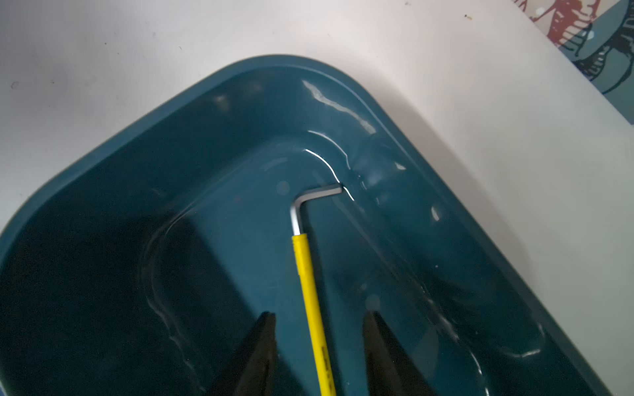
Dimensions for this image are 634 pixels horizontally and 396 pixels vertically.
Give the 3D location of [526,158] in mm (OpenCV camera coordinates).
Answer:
(165, -28, 175)

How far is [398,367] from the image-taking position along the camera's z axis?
0.214ft

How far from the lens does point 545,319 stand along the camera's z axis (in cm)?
9.2

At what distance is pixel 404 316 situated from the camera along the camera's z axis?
143 mm

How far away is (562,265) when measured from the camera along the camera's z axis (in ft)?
0.534

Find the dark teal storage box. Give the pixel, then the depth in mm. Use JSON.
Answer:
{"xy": [103, 171], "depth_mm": 88}

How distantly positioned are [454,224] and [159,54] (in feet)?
0.714

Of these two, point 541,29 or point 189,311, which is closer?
point 189,311

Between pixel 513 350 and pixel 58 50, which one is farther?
pixel 58 50

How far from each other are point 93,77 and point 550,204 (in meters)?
0.346

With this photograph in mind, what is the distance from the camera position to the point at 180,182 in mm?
124

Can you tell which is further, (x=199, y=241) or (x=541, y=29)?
(x=541, y=29)

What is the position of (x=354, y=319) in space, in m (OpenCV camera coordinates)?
(0.023, 0.073, 0.141)

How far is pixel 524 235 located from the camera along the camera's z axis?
0.538 ft

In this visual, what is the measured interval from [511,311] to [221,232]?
6.31 inches

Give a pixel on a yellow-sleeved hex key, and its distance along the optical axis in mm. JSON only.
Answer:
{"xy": [305, 267], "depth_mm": 136}

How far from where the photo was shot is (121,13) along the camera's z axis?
16.5 centimetres

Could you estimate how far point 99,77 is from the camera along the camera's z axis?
0.156 m

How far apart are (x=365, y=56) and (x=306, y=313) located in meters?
0.180
